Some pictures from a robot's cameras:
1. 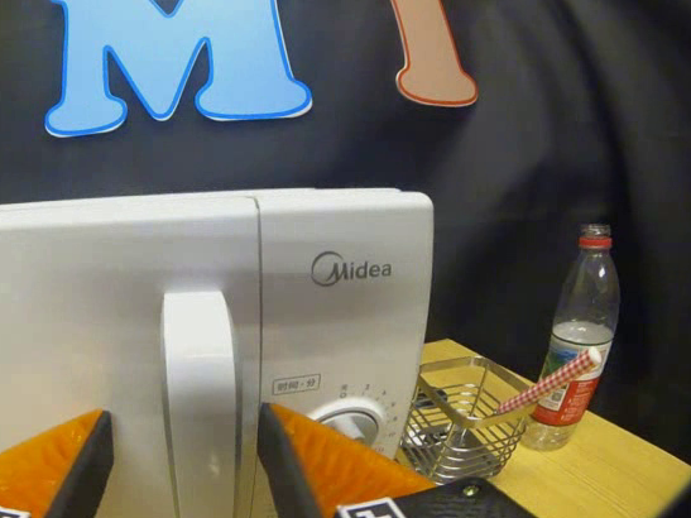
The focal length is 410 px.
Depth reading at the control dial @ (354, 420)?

0.157 m

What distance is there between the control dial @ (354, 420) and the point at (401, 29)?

0.569 m

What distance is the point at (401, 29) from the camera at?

0.509 m

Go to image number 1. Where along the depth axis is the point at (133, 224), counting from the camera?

0.112 m

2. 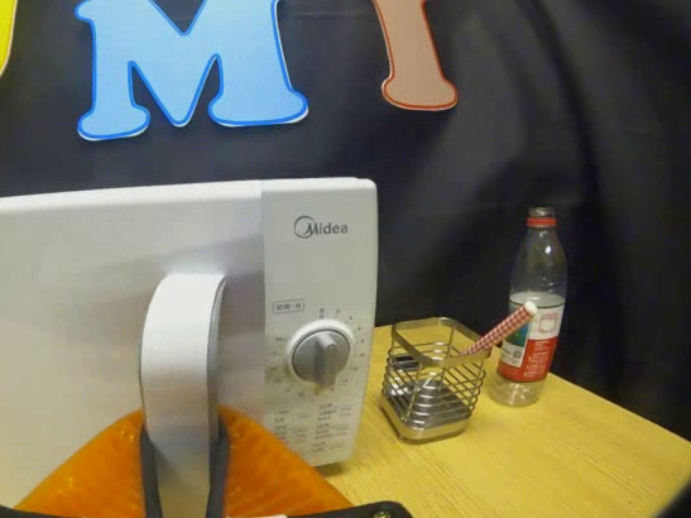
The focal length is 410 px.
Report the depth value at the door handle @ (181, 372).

0.101 m

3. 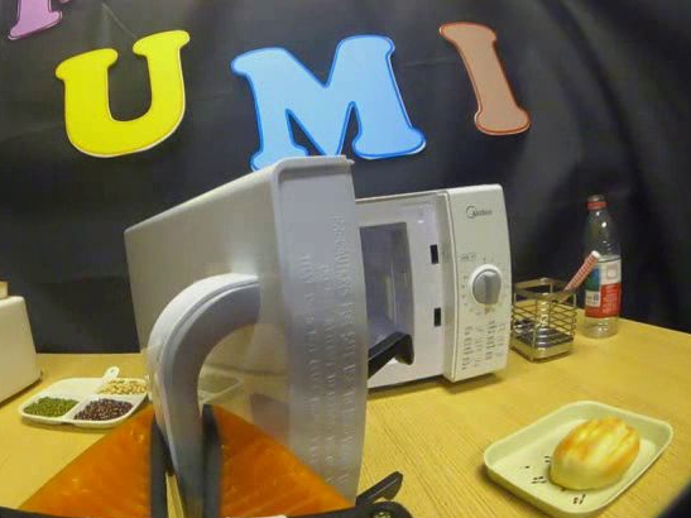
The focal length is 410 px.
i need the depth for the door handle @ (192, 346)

0.110 m

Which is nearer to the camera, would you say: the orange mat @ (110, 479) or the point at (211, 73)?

the orange mat @ (110, 479)

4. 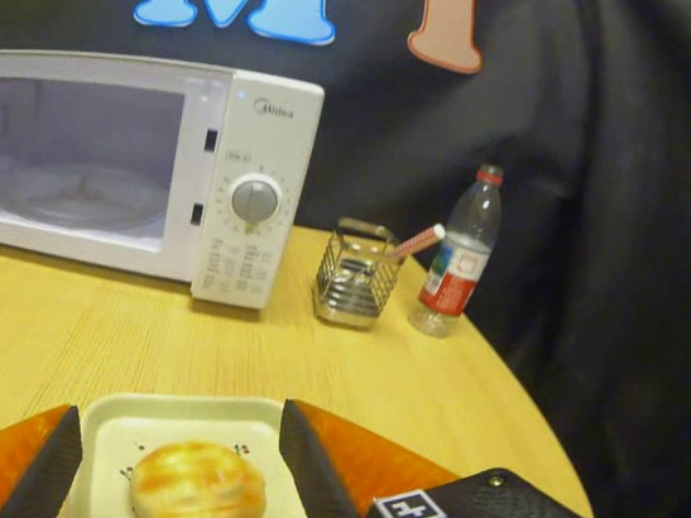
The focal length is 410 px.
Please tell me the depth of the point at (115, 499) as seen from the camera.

0.170 m

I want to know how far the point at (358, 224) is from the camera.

0.492 m

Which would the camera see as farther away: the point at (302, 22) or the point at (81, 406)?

the point at (302, 22)

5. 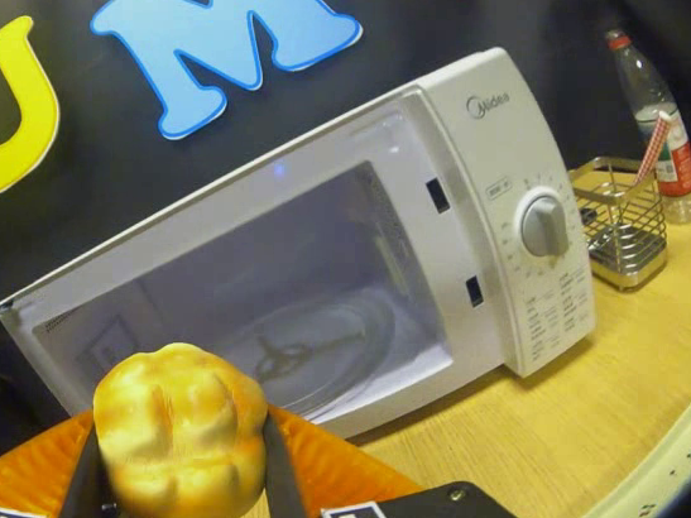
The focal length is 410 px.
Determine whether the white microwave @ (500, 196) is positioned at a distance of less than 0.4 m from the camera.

yes

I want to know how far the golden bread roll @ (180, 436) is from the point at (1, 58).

0.748 m

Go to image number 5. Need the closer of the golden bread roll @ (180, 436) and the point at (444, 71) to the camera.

the golden bread roll @ (180, 436)

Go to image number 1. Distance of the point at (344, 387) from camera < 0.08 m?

no

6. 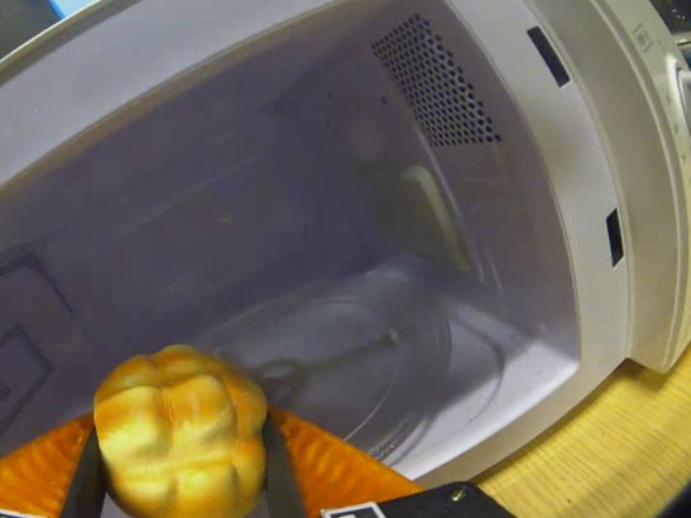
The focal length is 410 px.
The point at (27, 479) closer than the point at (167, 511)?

yes

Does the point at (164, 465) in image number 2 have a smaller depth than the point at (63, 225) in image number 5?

yes

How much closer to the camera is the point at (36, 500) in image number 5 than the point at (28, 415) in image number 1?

0.044 m

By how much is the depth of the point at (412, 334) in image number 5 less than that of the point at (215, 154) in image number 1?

0.102 m

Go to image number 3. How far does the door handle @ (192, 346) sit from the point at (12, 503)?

0.300 m

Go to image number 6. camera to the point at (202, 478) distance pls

0.094 m

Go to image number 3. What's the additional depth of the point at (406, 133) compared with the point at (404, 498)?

0.500 m

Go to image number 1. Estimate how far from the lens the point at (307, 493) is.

0.087 m

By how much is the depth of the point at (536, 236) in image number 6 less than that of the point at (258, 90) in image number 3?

0.590 m

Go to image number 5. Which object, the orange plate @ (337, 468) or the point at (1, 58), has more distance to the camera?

the point at (1, 58)

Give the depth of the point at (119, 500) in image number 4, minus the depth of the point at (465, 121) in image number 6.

0.029 m

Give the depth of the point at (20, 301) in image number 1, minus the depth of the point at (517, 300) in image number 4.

-0.709 m

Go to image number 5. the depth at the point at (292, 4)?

0.489 m

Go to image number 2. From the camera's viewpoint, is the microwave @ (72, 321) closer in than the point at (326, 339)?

yes

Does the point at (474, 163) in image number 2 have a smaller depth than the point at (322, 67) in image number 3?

yes

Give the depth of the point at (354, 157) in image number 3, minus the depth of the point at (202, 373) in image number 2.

0.653 m

